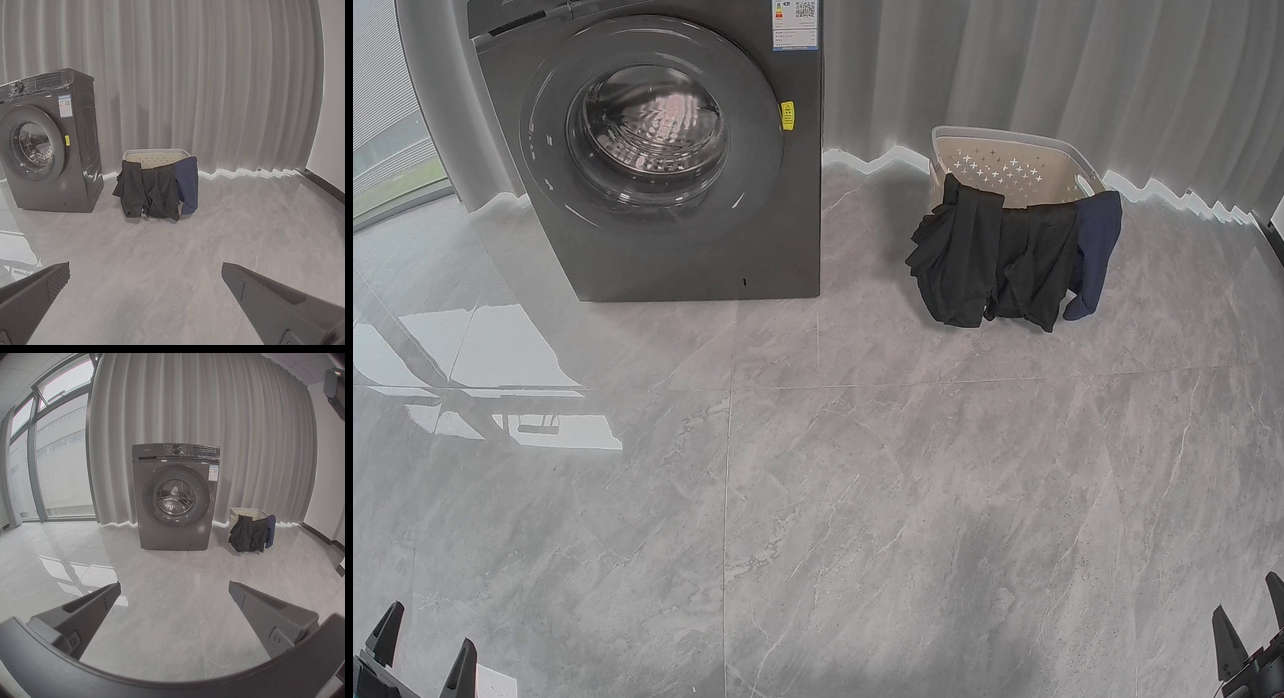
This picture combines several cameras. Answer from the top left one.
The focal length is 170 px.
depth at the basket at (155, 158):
108 cm
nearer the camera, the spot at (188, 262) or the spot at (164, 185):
the spot at (188, 262)
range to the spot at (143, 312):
47 cm
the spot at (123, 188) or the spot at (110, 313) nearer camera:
the spot at (110, 313)
